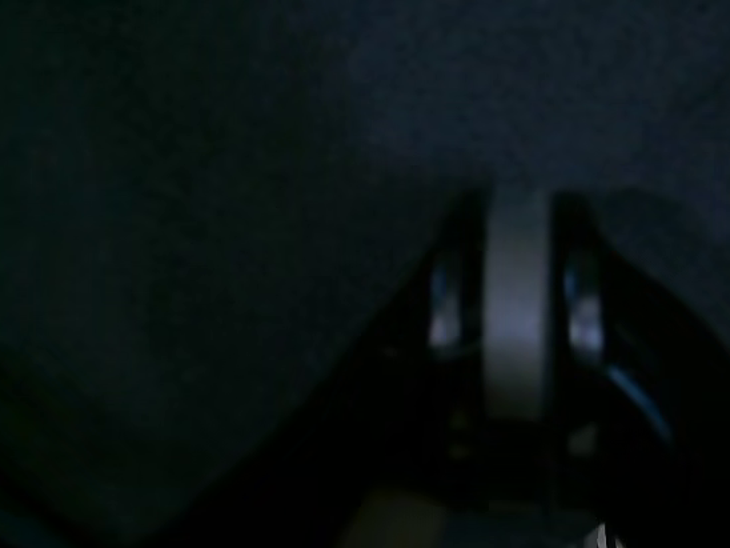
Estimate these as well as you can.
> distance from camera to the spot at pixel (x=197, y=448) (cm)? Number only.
18.4
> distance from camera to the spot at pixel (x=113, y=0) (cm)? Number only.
15.5
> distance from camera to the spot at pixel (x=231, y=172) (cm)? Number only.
15.8
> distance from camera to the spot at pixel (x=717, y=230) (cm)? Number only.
12.7
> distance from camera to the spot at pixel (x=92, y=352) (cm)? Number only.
18.5
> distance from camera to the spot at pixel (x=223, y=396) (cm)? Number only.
17.6
